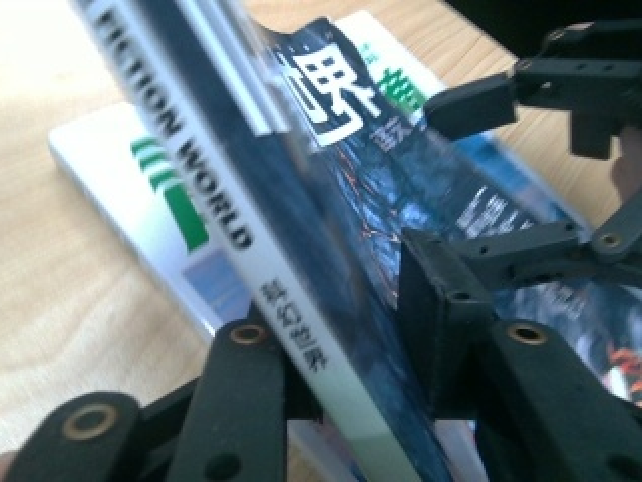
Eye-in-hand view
Q: Let me check the distance from point column 334, row 458 to point column 366, row 81. Use cm. No need to be exact.
A: 17 cm
Q: How do point column 93, row 360 and point column 366, row 81 compare, which is closer to the camera?
A: point column 93, row 360
Q: At what distance from the camera does point column 334, row 458 appear in cm? No need to be exact.
A: 13 cm
Q: Find the depth of point column 235, row 458. Use cm. No need to be exact.
A: 5 cm
Q: Estimate how far from the lens point column 612, row 93 is. Use cm. No need to be exact.
A: 17 cm
